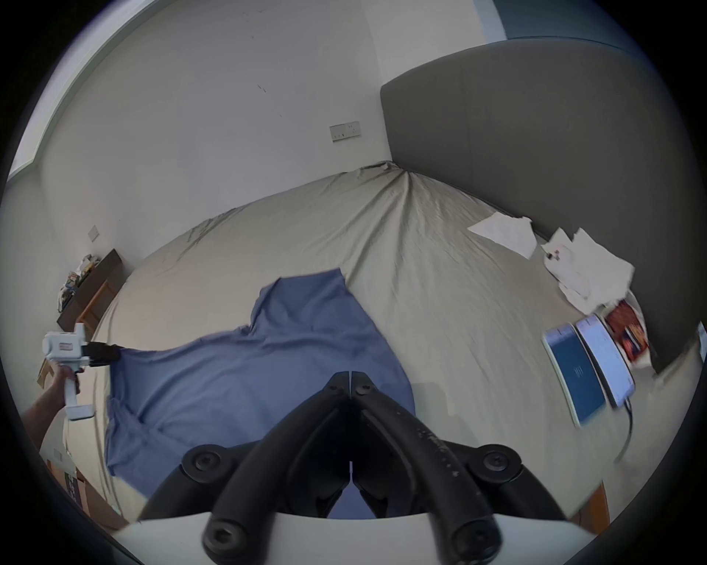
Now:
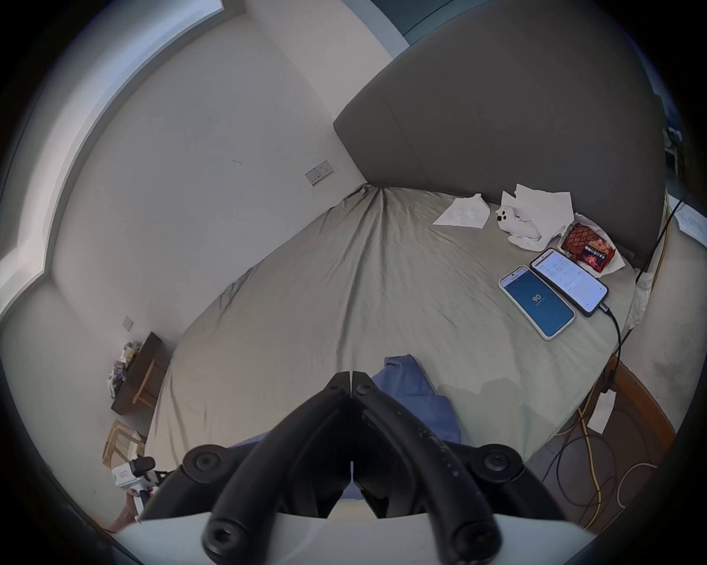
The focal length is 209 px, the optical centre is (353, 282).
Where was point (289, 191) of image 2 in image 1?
[306, 139]
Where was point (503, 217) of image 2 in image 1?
[554, 257]
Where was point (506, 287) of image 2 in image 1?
[551, 345]
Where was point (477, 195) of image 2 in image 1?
[526, 220]
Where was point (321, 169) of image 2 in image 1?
[349, 128]
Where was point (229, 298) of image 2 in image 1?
[200, 235]
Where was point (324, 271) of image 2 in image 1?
[316, 237]
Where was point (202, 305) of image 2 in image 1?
[171, 234]
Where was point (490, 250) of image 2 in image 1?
[536, 289]
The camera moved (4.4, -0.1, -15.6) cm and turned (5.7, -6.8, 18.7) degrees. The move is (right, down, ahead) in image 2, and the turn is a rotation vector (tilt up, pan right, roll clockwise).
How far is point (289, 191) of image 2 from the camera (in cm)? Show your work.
Match in image 1: (306, 139)
Lens distortion: too large to triangulate
Depth ≈ 125.9 cm
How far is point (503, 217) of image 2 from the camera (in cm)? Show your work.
Match in image 1: (554, 257)
Lens distortion: too large to triangulate
Depth ≈ 40.5 cm
